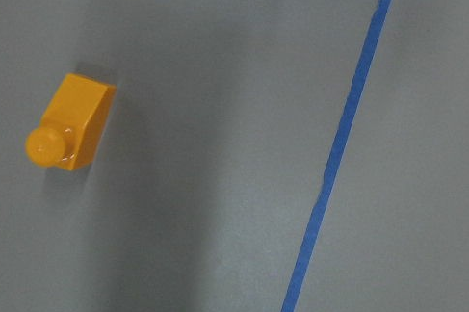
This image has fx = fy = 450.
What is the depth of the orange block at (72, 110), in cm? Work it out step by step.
Physical size ≈ 6.7 cm
Edges: (54, 165), (84, 76)
Size in the image = √((84 - 54)² + (165 - 76)²) = 94 px
Distance from the camera = focal length · physical size / size in the image = 450 · 6.7 / 94 = 32.1 cm
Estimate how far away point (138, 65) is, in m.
0.343
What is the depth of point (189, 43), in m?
0.342
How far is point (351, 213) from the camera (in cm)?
35.5
